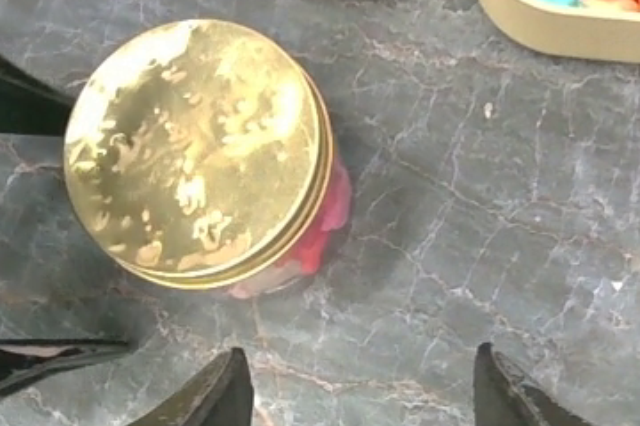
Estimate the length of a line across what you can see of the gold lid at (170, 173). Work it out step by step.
Physical size ≈ 8.3 cm
Edges: (74, 205), (330, 120)
Apparent size = √((330 - 74)² + (205 - 120)²) = 270 px
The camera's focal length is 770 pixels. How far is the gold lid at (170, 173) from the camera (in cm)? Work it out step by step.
Depth = focal length × physical size / apparent size = 770 × 8.3 / 270 = 23.7 cm
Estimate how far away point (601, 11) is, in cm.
24.0
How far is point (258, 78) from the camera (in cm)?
23.2
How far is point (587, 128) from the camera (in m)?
0.28
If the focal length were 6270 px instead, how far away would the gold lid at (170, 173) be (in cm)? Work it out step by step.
Depth = focal length × physical size / apparent size = 6270 × 8.3 / 270 = 192.7 cm
